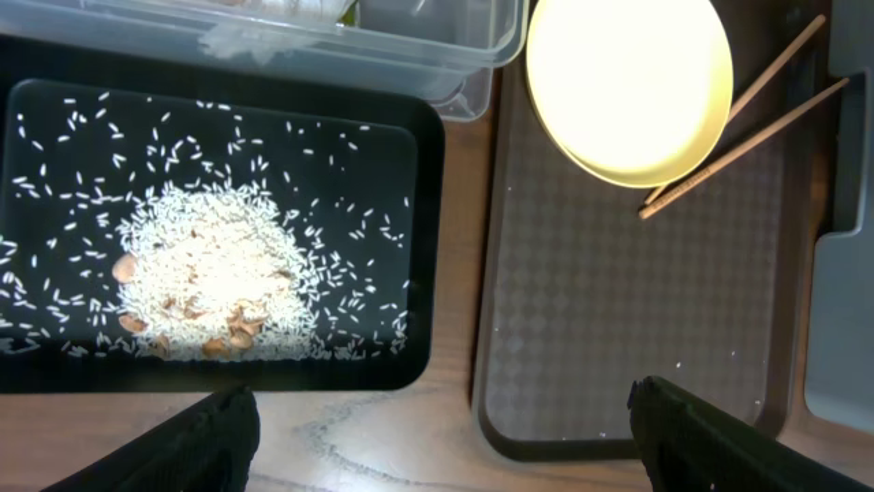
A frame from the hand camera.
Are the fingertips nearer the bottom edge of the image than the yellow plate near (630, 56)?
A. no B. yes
B

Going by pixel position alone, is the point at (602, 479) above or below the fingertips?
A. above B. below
B

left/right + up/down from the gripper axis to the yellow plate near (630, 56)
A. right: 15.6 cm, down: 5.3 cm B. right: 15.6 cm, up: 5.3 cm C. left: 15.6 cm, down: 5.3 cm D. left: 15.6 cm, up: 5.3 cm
B

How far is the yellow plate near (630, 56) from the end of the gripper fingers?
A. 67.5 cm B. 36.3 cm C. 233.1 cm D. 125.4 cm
B

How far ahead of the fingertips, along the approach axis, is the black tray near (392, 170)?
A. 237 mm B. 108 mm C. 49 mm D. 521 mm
A

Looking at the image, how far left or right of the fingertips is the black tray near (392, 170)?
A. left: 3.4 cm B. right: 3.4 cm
A

